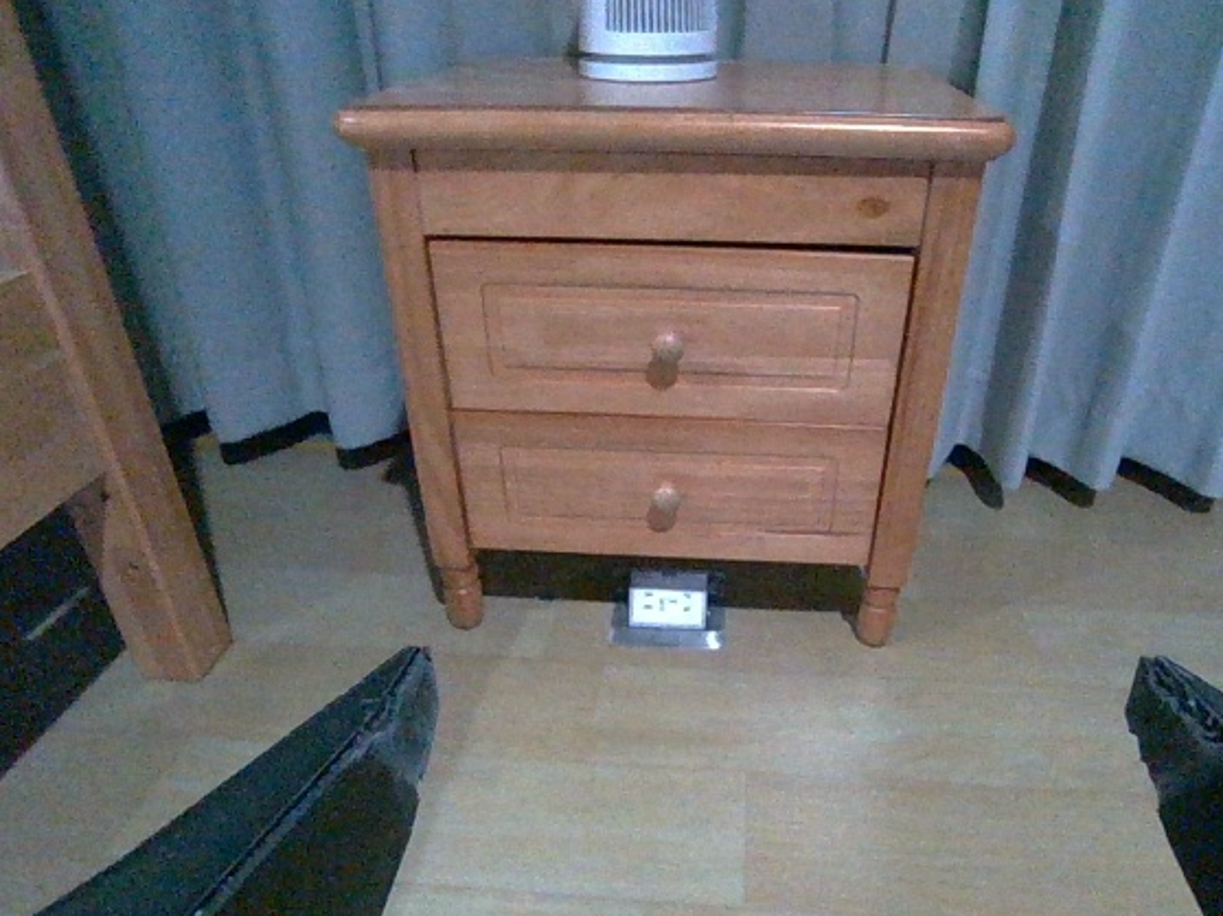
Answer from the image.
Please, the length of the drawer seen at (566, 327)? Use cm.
36.2
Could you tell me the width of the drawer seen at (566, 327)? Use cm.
13.3
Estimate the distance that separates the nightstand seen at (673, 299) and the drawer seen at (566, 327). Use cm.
8.7
